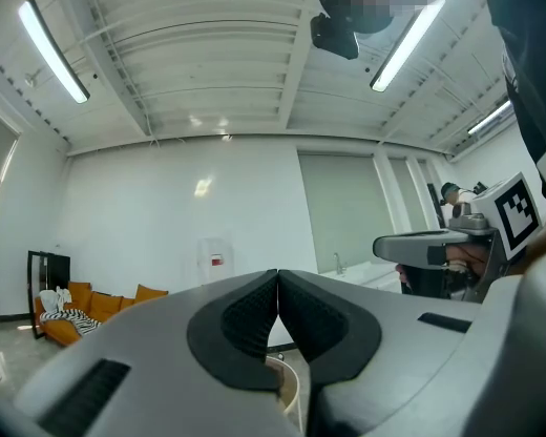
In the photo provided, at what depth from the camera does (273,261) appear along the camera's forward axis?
5.867 ft

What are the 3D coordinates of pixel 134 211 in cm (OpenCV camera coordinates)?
(-176.2, -3.0, 166.5)

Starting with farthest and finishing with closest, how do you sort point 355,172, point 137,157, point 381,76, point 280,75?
point 355,172
point 137,157
point 280,75
point 381,76

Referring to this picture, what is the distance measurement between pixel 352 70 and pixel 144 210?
10.017 feet

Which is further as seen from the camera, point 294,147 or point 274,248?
point 294,147

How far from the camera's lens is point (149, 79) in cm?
106.0

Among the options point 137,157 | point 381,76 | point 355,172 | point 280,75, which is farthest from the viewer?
point 355,172

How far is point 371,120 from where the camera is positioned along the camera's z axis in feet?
6.750

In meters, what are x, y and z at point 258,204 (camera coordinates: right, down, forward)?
(-0.172, -0.170, 1.900)

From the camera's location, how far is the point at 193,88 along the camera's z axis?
4.389 ft

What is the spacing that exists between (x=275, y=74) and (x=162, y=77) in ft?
4.166

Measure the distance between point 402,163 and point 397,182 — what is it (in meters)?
0.615

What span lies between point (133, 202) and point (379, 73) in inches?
127.08

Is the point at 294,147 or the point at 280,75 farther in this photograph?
the point at 294,147

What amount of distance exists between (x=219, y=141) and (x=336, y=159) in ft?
6.176

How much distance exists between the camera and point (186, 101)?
148.5 cm

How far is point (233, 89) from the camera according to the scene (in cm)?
145.1

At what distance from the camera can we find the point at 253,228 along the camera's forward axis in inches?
72.17

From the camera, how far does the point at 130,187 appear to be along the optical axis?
67.31 inches

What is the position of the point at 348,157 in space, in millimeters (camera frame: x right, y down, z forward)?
(1321, -1049, 2467)

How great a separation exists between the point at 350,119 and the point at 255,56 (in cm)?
171.1

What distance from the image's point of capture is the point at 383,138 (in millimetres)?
2241

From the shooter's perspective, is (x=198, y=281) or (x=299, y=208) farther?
(x=299, y=208)
